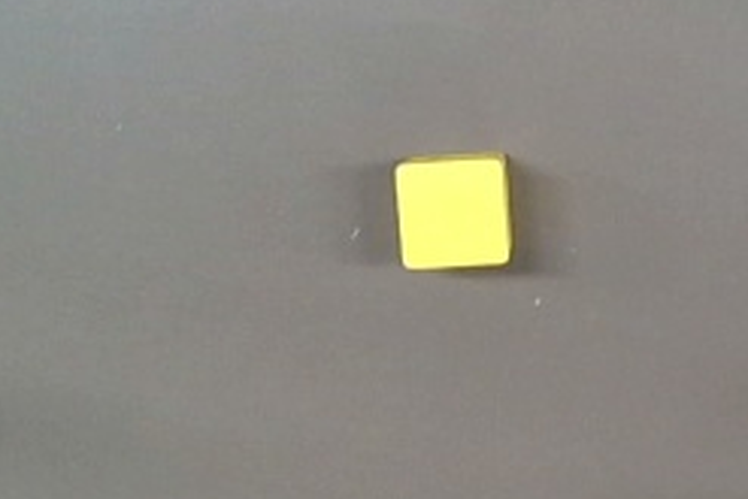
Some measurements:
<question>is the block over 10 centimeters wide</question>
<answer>no</answer>
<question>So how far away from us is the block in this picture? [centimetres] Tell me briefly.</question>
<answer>The camera is separated from the block by 54.4 centimeters.</answer>
